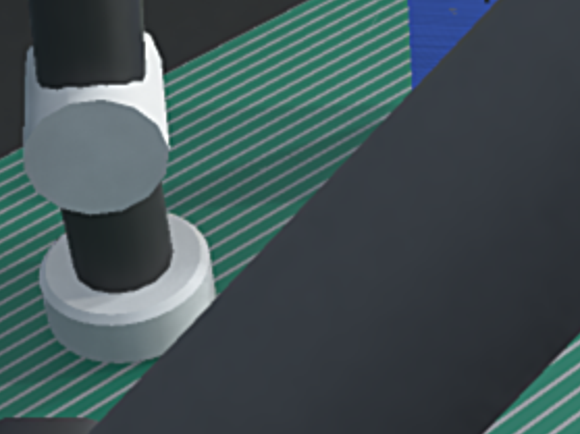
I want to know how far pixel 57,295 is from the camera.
approx. 866 mm
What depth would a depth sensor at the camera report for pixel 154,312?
approx. 854 mm
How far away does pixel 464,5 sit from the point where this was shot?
approx. 888 mm
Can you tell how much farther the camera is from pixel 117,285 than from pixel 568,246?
approx. 555 mm
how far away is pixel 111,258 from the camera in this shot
approx. 848 mm
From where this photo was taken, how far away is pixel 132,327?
approx. 853 mm
